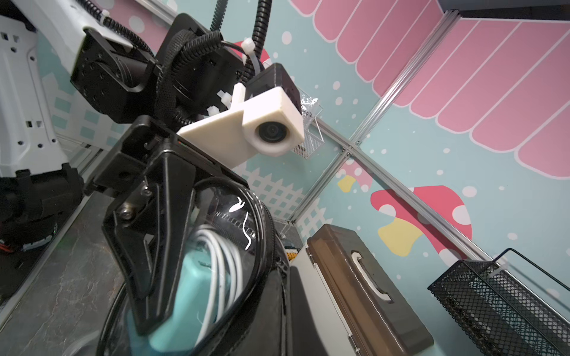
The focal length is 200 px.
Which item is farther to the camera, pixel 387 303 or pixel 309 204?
pixel 309 204

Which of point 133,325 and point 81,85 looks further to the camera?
point 81,85

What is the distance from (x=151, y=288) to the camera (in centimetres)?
9.3

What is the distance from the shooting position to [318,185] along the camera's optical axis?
0.92m

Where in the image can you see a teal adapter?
(191, 292)

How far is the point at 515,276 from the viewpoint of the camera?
1.275 feet

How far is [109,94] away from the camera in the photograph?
184mm

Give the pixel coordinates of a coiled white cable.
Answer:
(221, 261)

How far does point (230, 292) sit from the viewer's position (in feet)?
0.31

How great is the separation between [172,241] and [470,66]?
88.1 centimetres

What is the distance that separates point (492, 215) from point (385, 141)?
0.37 metres

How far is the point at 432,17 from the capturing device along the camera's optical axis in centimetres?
68.7

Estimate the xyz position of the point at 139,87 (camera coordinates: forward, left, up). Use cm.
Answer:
(18.6, 13.2, 7.4)

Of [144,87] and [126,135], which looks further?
[144,87]

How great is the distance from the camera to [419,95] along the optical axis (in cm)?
71.0

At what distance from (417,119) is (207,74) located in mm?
752

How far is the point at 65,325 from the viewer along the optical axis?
0.30 metres

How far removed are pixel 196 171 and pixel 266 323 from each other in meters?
0.09

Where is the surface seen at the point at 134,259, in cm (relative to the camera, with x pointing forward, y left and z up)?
(10.8, 7.9, -4.4)
